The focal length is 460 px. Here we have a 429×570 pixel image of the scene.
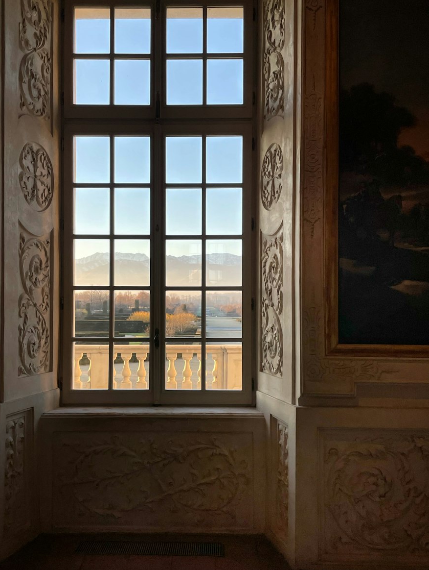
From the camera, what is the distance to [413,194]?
8.68 feet

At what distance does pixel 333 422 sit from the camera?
264cm

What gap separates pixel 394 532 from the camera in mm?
2662

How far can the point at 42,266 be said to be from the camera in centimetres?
307

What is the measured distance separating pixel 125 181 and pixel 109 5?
1.27 meters

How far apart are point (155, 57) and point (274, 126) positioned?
3.42ft

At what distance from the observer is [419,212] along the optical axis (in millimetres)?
2645

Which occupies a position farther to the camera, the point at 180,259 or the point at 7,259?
the point at 180,259

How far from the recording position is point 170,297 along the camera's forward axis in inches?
128

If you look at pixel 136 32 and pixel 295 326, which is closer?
pixel 295 326

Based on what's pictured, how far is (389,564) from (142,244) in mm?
2482

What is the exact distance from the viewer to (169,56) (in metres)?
3.23

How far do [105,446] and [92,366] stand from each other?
0.56 meters

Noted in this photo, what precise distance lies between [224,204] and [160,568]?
228 centimetres

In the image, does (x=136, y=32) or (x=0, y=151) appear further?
(x=136, y=32)

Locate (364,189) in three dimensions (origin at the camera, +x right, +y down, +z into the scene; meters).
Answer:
(0.87, -0.55, 2.65)

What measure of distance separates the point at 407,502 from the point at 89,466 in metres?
1.94

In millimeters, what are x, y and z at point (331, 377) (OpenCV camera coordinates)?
(670, 526, 2638)

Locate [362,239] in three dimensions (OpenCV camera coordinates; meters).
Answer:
(0.86, -0.26, 2.65)

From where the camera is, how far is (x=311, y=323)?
8.69 ft

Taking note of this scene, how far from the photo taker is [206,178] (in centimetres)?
326
